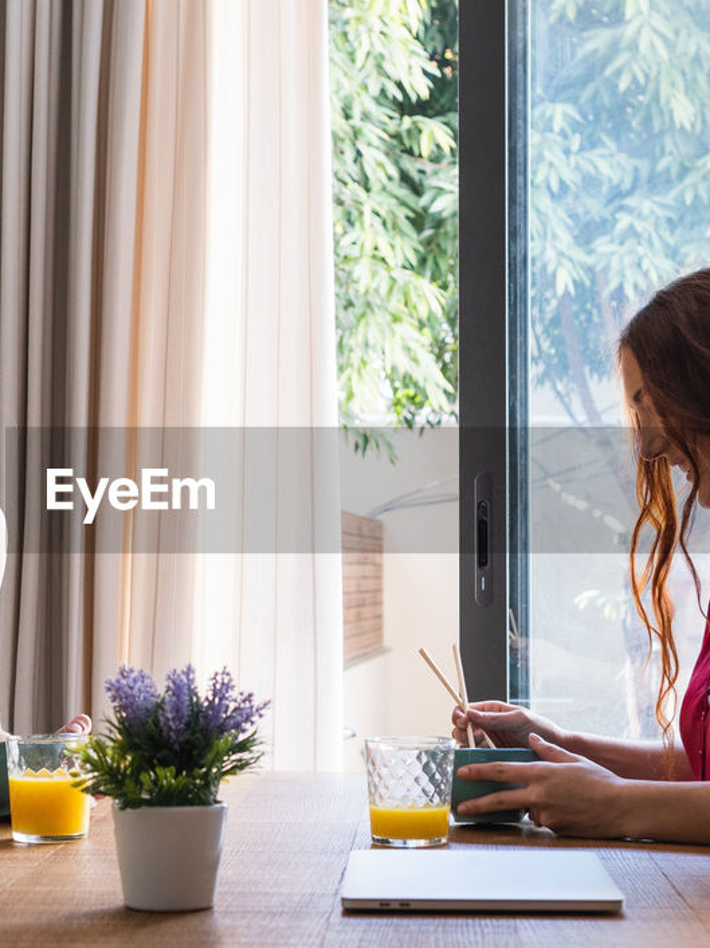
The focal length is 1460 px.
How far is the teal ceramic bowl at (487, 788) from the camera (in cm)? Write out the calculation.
Edges: (453, 759), (538, 759)
Real size: about 8.4 cm
Size in pixels = 538 - 453 = 85 px
Depth = focal length * real size / size in pixels = 1460 * 8.4 / 85 = 144.3 cm
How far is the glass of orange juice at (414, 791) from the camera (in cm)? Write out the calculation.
Edges: (409, 736), (409, 847)
Real size: about 9.9 cm
Size in pixels = 847 - 736 = 111 px
Depth = focal length * real size / size in pixels = 1460 * 9.9 / 111 = 130.2 cm
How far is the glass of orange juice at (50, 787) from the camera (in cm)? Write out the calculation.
Edges: (49, 735), (49, 842)
Real size: about 9.9 cm
Size in pixels = 842 - 735 = 107 px
Depth = focal length * real size / size in pixels = 1460 * 9.9 / 107 = 135.1 cm
